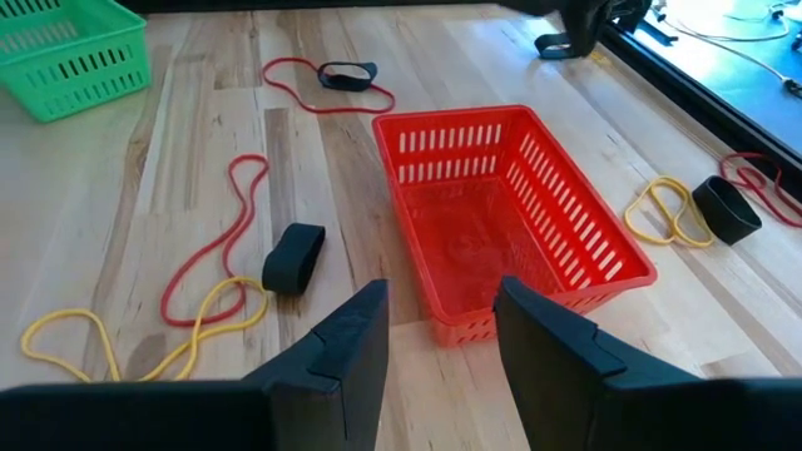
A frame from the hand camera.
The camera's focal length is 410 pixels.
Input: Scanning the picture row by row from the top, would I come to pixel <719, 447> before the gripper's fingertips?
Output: No.
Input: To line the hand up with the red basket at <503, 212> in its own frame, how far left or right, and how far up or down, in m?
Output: Move 0.06 m right and 0.04 m down.
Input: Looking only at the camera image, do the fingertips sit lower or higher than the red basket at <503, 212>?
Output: In the camera image, the fingertips appear lower than the red basket at <503, 212>.
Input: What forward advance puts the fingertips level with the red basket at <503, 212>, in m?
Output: That'd be 0.18 m.
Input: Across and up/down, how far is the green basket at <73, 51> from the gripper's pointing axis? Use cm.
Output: It's 27 cm left and 7 cm up.
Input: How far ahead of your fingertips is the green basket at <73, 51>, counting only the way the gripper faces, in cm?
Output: 24 cm along the approach axis.
